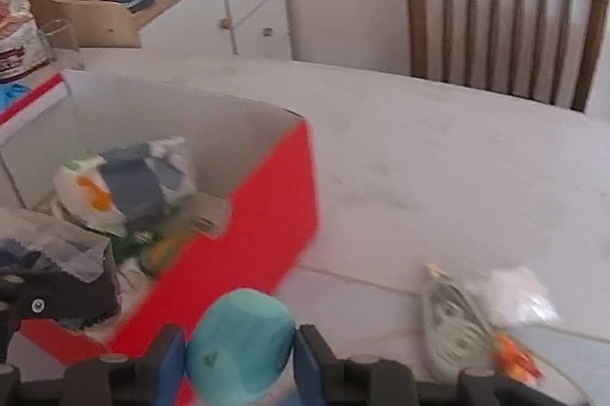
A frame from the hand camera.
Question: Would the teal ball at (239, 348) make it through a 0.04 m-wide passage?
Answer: Yes.

